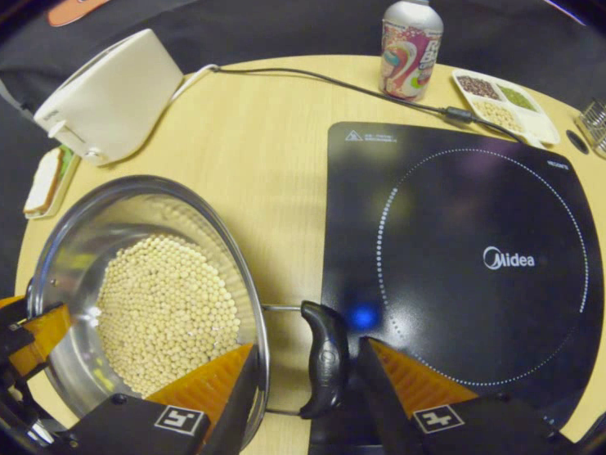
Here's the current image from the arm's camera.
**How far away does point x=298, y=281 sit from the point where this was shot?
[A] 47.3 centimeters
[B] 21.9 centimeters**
B

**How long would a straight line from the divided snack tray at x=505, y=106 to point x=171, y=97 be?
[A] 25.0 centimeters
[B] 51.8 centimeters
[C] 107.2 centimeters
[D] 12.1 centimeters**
B

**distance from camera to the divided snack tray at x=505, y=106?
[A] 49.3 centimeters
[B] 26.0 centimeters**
B

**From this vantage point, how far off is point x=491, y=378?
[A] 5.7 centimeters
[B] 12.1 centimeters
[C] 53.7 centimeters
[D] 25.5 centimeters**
B

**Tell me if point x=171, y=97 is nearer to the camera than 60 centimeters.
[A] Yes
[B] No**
A

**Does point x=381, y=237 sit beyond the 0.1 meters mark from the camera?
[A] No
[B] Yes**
B

